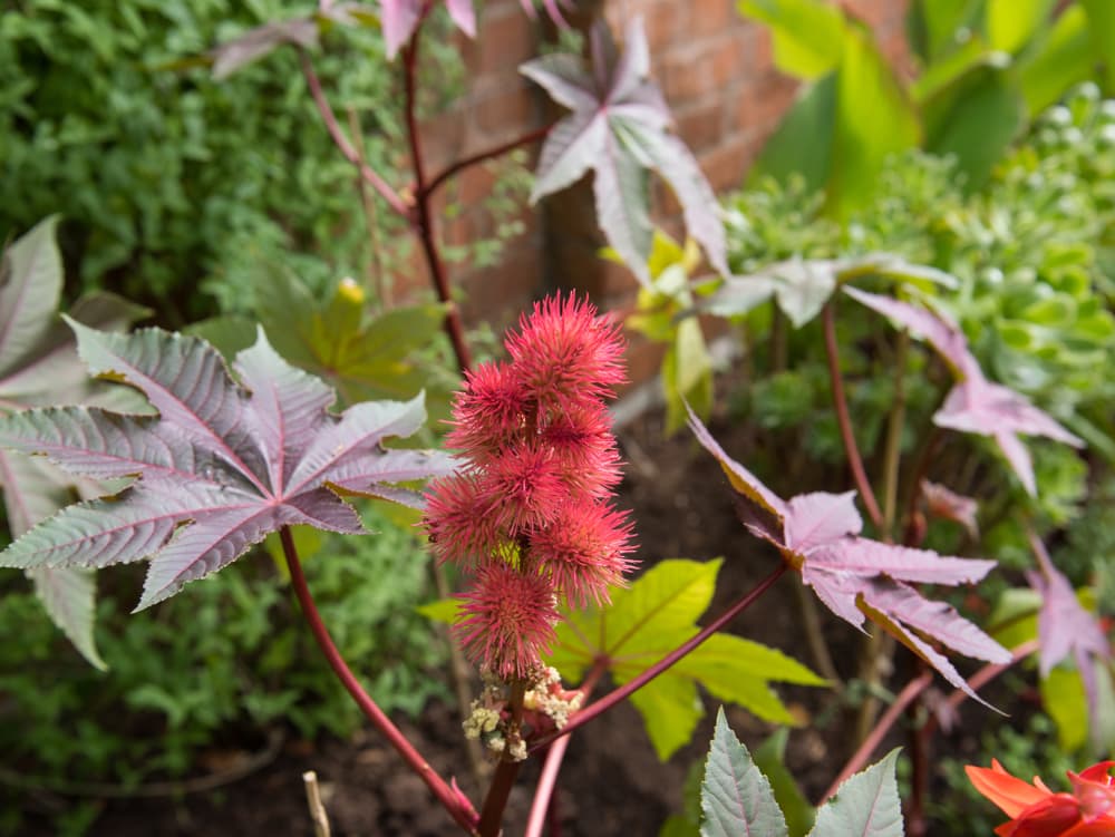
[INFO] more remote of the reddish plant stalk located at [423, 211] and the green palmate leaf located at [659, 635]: reddish plant stalk
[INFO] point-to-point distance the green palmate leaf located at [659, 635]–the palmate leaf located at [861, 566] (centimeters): 10
